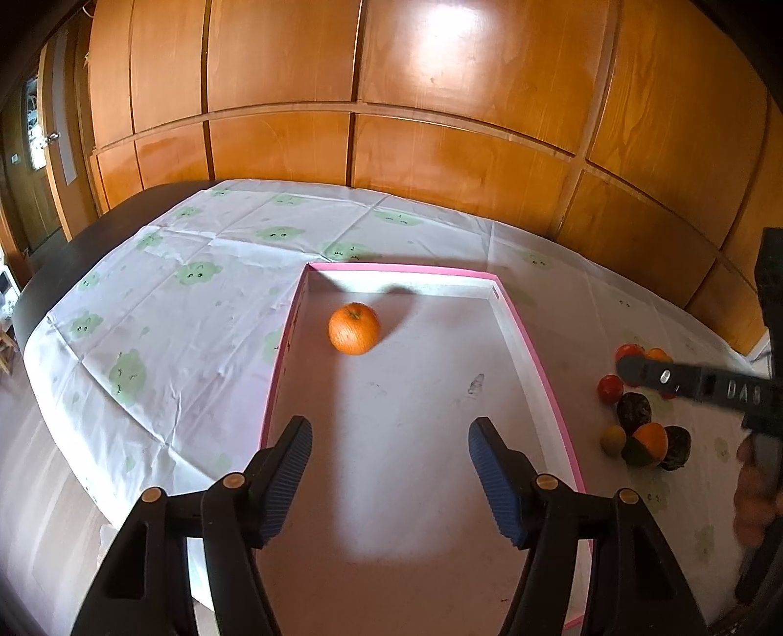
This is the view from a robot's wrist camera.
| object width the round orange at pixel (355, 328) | 0.037 meters |
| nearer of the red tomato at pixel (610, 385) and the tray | The tray |
